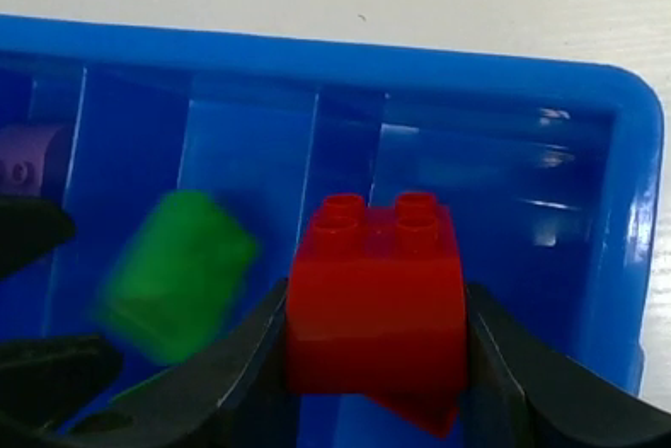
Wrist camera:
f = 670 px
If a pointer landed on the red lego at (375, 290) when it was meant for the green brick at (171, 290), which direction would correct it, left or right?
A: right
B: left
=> B
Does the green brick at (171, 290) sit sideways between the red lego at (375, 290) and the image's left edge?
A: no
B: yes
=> B
